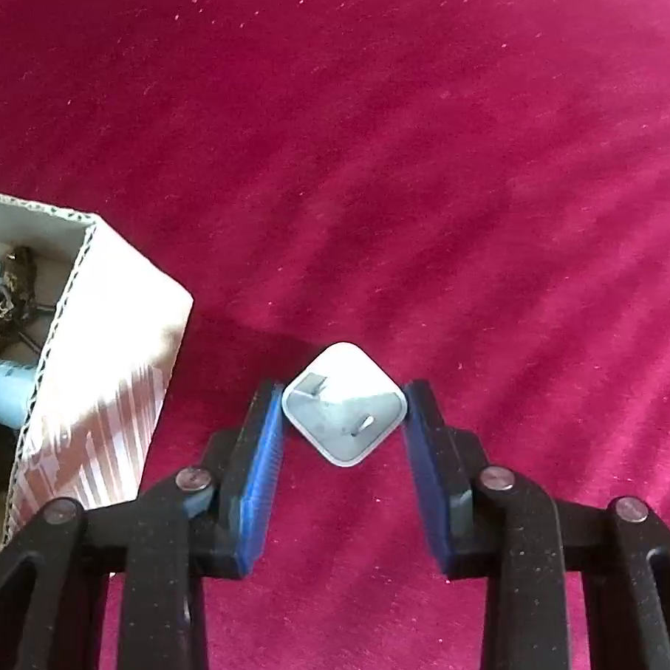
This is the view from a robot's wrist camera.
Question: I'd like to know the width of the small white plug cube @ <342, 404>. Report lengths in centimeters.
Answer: about 3 cm

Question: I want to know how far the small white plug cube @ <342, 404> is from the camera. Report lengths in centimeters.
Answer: about 12 cm

